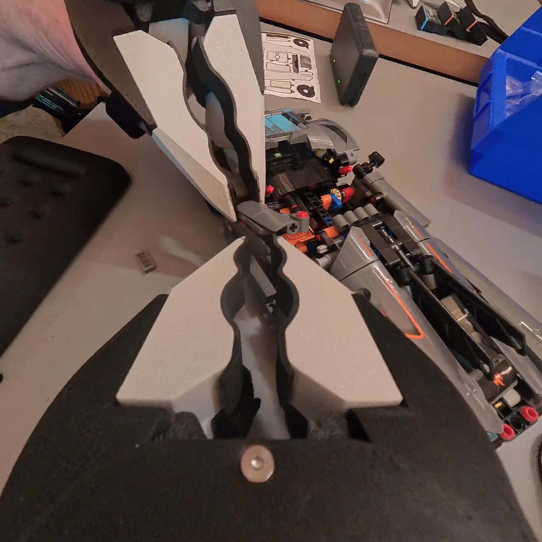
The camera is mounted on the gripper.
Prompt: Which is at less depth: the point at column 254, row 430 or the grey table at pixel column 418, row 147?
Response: The point at column 254, row 430

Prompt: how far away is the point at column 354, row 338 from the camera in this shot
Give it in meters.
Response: Around 0.080 meters

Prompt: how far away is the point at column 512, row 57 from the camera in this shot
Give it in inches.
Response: Around 14.5 inches

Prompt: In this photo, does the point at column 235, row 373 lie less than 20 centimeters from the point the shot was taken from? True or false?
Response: True

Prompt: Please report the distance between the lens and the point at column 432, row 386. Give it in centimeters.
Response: Around 6.9 centimeters

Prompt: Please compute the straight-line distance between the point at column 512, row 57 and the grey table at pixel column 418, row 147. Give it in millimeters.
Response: Around 189 millimeters

